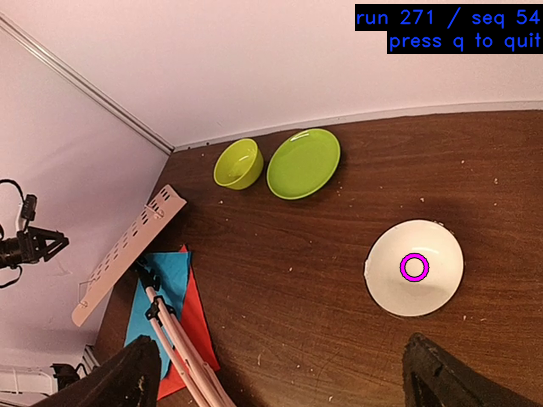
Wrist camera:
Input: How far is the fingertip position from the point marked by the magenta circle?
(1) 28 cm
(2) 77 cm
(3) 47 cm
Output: 1
